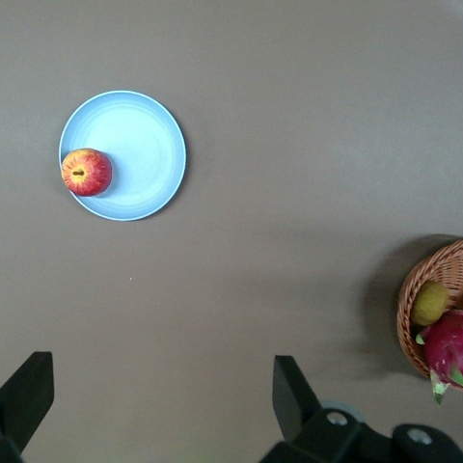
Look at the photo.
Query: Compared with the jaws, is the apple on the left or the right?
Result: left
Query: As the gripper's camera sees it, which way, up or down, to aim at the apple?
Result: up
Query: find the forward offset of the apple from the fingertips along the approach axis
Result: 40.0 cm
